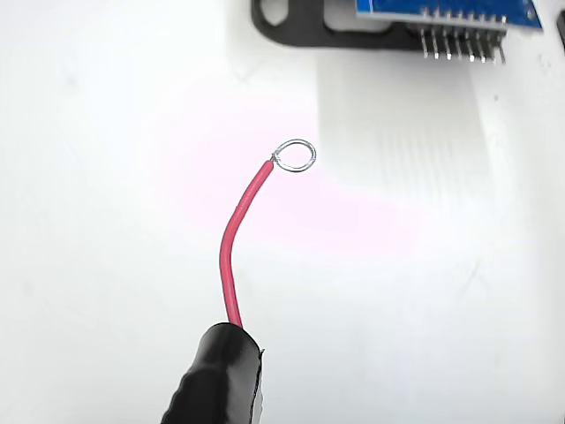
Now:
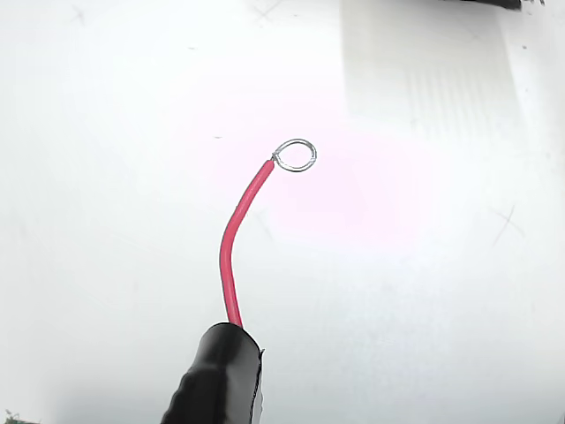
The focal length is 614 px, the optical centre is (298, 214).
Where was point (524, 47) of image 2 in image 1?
[496, 98]
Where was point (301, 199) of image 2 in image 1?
[278, 259]
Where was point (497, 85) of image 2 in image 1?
[468, 139]
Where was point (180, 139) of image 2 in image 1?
[167, 202]
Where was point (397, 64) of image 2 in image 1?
[371, 123]
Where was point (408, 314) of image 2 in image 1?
[376, 364]
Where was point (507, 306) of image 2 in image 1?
[471, 354]
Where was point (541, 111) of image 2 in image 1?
[511, 164]
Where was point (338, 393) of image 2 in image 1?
out of view
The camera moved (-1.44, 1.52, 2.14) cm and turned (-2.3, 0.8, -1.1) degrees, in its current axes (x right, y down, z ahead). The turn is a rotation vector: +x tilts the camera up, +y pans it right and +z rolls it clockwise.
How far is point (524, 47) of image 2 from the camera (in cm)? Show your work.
Match in image 1: (496, 98)
Lens distortion: too large to triangulate
Depth: about 30.0 cm
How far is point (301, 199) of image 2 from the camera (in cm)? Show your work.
Match in image 1: (278, 259)
Lens distortion: small
With the camera's turn undone = (278, 259) rotated by (2.3, -0.8, 1.1) degrees = (269, 234)
Disparity in y = 234 - 199 = 35 px
Pixels from centre = 234 - 214 = 20 px
Depth = (focal length * move down - pixels from centre * move ahead) / disparity = (614 * 1.52 - 20 * 2.14) / 35 = (933.28 - 42.8) / 35 = 890.48 / 35 = 25.4 cm
